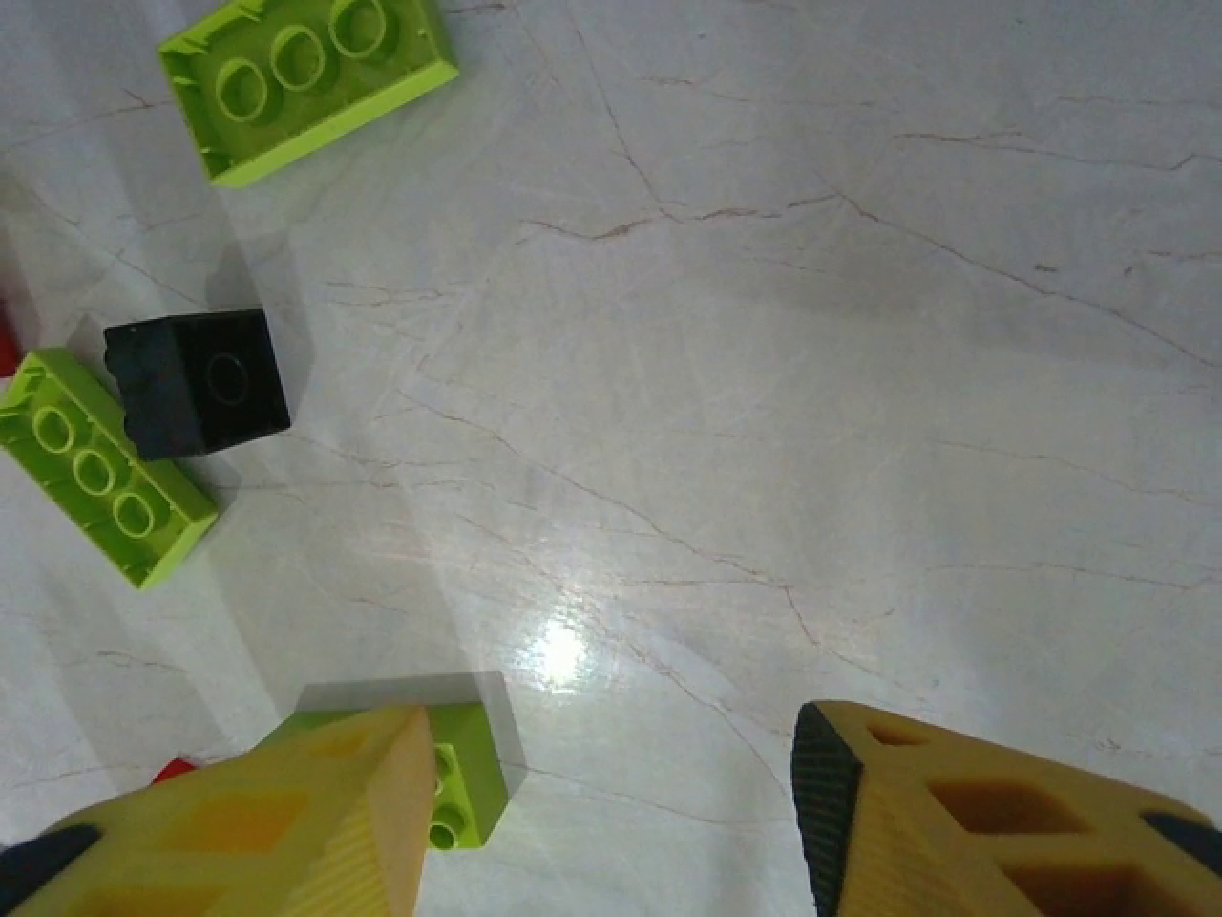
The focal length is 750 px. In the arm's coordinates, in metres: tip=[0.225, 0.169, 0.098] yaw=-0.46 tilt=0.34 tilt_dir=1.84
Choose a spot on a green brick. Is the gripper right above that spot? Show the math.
Green brick: at (138, 511)
Spot straight below the gripper: (699, 535)
Offset right in the picture ~ -0.155 m
Offset up in the picture ~ 0.000 m
Picture right, in the arm's axes = (cos(yaw), sin(yaw)) = (cos(-0.46), sin(-0.46)) = (0.896, -0.444)
Picture up, in the arm's axes = (-sin(yaw), cos(yaw)) = (0.444, 0.896)
Move = offset right * picture right + offset up * picture up = -0.155 * (0.896, -0.444) + 0.000 * (0.444, 0.896) = (-0.139, 0.069) m
New position = tip + move = (0.225, 0.169) + (-0.139, 0.069) = (0.086, 0.238) m
Distance to move = sqrt((-0.139)**2 + 0.069**2) = 0.155 m
Lined up (within 0.02 m)? 0.155 >= 0.02, so no
